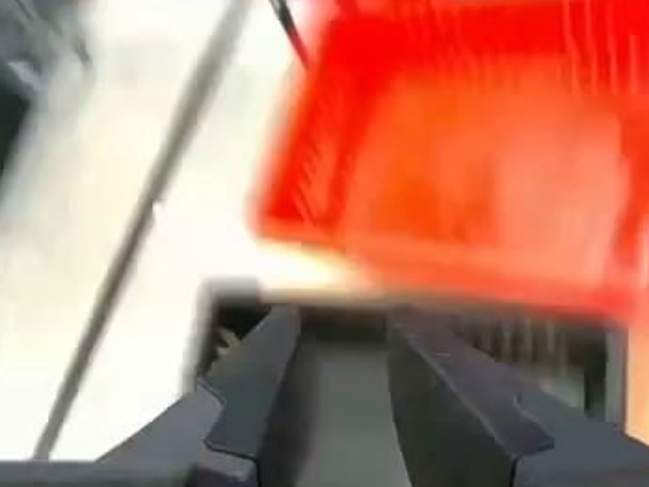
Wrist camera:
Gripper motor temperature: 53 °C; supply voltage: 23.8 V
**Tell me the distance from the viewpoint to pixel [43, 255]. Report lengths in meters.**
1.79 meters

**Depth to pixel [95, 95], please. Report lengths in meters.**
1.90 meters

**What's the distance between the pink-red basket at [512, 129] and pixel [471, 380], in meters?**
0.20 meters

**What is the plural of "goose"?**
Geese

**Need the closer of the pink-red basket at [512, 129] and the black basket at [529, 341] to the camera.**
The black basket

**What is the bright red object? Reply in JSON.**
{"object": "plastic basket"}

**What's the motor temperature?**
The gripper motor temperature is 53 °C.

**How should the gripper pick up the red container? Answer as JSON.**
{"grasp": "pinch one rim", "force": "gentle", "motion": "lift slowly and keep it level"}

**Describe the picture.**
A blurry view past two dark gripper fingers shows a red plastic basket and a dark container on a pale surface.

